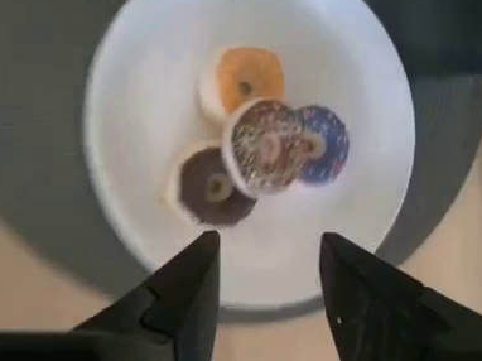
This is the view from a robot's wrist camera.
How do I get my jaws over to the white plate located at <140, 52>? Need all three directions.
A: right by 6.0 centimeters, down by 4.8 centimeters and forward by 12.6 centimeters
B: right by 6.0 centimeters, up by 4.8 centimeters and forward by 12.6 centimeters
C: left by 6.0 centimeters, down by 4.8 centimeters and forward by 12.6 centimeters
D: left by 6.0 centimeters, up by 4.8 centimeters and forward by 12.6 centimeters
D

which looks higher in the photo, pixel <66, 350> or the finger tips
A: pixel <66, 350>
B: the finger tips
B

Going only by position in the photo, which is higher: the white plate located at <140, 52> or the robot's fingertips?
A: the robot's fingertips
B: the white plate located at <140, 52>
B

